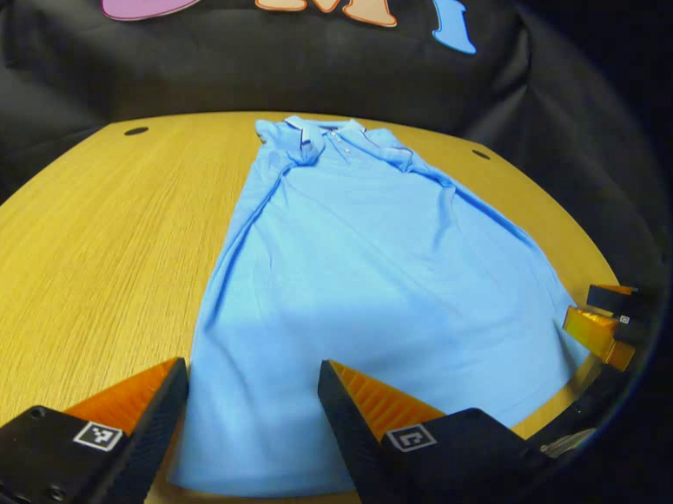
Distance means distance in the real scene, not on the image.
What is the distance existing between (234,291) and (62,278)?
14.7 centimetres

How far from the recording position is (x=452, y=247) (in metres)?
0.261

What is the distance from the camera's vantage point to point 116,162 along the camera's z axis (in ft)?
0.946

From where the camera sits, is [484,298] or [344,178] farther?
[344,178]

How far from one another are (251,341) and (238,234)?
0.341 ft

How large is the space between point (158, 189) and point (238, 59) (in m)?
0.449

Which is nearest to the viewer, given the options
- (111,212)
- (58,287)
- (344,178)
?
(58,287)

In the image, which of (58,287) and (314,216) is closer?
(58,287)

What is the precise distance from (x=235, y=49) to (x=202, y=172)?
0.415m

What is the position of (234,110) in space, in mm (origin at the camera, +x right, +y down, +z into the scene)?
(-213, -384, 544)

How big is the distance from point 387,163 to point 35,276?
44.9 cm

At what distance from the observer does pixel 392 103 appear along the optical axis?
0.611 meters

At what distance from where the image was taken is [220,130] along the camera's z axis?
423 millimetres

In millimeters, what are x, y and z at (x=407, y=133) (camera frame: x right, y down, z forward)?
(191, -317, 604)

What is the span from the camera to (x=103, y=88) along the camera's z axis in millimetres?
362

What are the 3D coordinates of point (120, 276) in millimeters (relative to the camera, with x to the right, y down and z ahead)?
(-157, 21, 158)

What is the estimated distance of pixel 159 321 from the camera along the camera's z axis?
143 mm

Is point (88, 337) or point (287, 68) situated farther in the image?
point (287, 68)

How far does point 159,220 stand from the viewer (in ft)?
0.698

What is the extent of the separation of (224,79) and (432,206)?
53.3 centimetres

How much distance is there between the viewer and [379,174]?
0.351 meters

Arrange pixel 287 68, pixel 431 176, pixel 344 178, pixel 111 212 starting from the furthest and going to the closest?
pixel 287 68
pixel 431 176
pixel 344 178
pixel 111 212

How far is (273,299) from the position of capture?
0.177m
